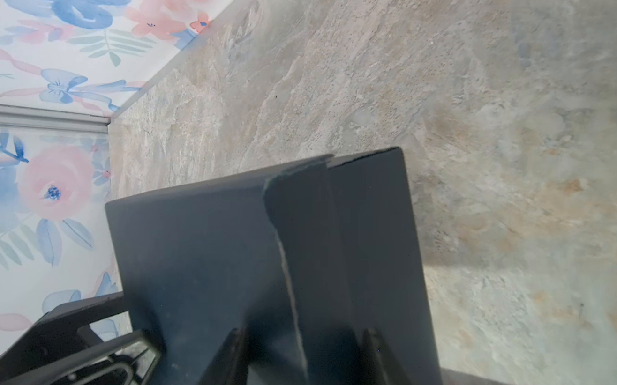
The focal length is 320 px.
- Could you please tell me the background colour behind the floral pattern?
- White
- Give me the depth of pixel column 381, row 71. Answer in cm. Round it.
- 23 centimeters
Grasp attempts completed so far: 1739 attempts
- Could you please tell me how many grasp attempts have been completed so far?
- 1739 attempts
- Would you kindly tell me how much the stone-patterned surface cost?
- I can't tell from the photo.
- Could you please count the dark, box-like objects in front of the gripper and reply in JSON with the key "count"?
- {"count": 1}
